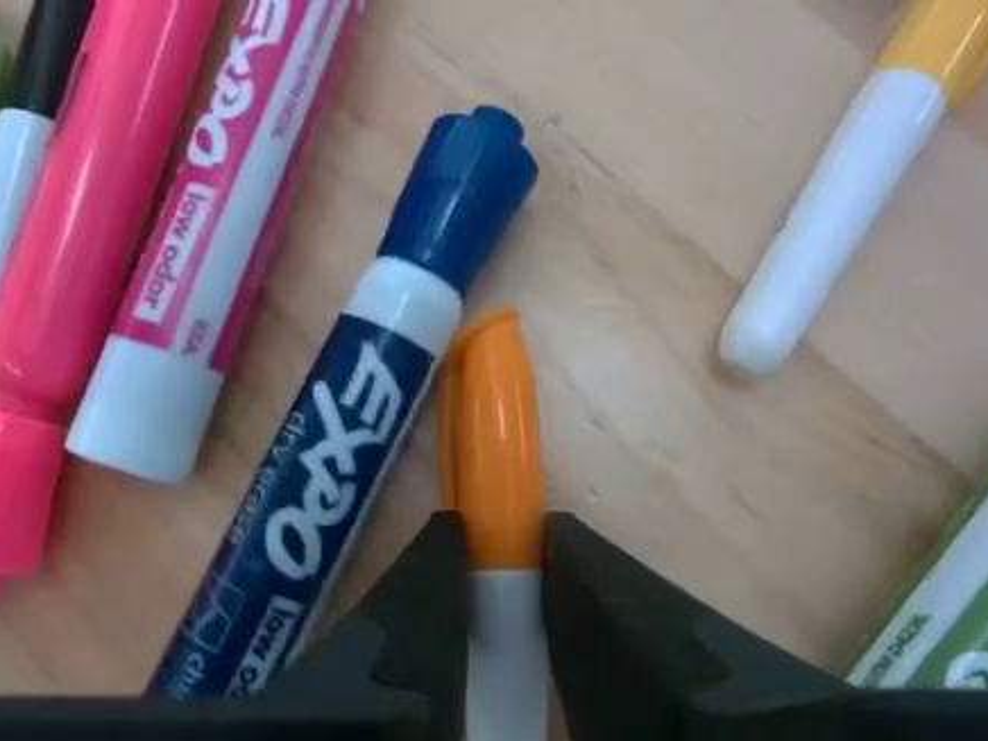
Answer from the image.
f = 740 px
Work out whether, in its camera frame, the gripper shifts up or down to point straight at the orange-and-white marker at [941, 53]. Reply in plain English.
The answer is up.
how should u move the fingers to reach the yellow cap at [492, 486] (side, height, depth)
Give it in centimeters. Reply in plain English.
0.2 centimeters left, 0.9 centimeters up and 0.2 centimeters back, relative to the hand.
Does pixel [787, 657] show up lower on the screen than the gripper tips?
Yes.
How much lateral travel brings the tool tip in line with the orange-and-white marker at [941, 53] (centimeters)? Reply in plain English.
Probably 6.6 centimeters right.
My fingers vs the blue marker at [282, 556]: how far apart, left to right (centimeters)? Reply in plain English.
About 3.1 centimeters left, I think.
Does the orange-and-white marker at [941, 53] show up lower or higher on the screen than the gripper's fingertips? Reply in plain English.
In the picture, the orange-and-white marker at [941, 53] appears higher than the gripper's fingertips.
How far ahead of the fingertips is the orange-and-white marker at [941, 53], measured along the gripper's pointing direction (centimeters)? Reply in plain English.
It's 2.7 centimeters.
